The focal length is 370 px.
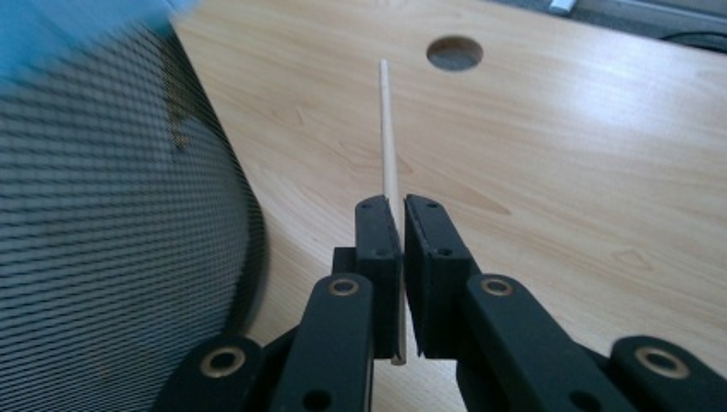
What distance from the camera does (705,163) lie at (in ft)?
0.826

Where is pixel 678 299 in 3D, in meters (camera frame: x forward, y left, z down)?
(0.207, -0.176, 0.053)

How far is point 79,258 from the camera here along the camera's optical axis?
114 millimetres

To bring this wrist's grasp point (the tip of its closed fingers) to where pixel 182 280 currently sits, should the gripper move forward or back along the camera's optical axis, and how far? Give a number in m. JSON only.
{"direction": "forward", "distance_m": 0.052}

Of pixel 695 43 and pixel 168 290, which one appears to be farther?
pixel 695 43

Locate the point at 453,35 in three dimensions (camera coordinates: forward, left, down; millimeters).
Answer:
(350, -85, -160)

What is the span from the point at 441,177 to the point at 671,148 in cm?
16.3

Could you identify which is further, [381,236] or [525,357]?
[381,236]

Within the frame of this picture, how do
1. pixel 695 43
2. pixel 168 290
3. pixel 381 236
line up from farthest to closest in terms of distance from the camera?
pixel 695 43 > pixel 168 290 > pixel 381 236

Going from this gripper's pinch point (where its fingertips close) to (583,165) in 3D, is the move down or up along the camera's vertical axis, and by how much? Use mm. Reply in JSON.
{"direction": "up", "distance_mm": 34}

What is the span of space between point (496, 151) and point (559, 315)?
0.393 ft

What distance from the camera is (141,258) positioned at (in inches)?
5.42

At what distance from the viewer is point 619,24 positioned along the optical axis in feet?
4.285

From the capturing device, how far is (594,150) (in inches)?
10.42

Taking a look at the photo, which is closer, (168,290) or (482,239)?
(168,290)

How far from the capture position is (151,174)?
0.437 feet

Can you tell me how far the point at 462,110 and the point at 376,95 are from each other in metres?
0.072

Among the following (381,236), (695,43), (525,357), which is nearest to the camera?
(525,357)

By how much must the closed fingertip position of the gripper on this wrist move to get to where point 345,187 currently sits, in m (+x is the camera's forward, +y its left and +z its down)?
(0.155, 0.021, -0.019)

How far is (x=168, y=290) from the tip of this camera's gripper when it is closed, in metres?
0.105

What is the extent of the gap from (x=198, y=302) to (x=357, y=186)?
0.131 metres

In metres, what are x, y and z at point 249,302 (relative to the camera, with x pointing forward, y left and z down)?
(0.224, 0.068, 0.059)

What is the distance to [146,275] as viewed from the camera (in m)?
0.143

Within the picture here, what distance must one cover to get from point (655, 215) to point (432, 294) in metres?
0.234

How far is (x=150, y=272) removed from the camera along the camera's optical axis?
14.4 cm

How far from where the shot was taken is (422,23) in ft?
1.192

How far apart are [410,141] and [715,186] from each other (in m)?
0.202
